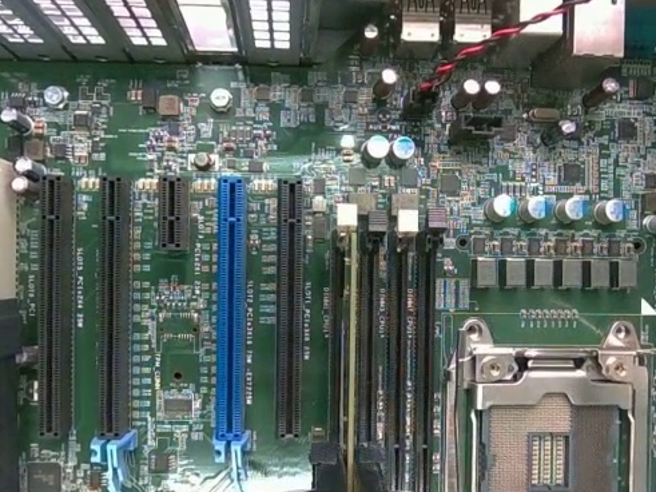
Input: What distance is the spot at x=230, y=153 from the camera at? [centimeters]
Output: ~19.1 centimeters
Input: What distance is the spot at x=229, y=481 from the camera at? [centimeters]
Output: ~18.4 centimeters
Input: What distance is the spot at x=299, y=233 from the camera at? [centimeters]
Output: ~18.6 centimeters
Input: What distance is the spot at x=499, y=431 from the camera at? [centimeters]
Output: ~19.0 centimeters
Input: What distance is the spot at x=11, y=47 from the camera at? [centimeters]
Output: ~17.9 centimeters
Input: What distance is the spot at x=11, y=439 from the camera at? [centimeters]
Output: ~17.1 centimeters
